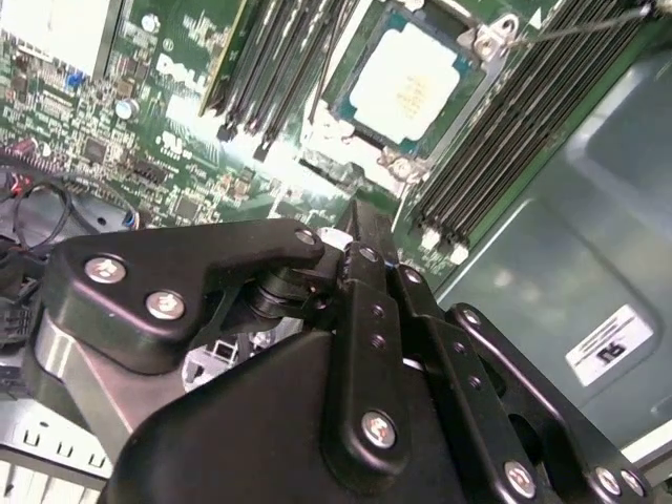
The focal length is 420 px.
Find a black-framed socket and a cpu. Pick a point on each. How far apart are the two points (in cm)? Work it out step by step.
Black-framed socket: at (333, 104), depth ≈ 21.4 cm
Cpu: at (410, 83), depth ≈ 20.2 cm
Gap across the image ≈ 3.8 cm
Depth gap = 21.4 − 20.2 = 1.2 cm
Distance = √(gap across the image² + depth gap²) = √(3.8² + 1.2²) = 4.0 cm
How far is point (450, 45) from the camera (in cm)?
19.8
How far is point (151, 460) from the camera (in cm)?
5.2
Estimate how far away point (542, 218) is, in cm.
21.6
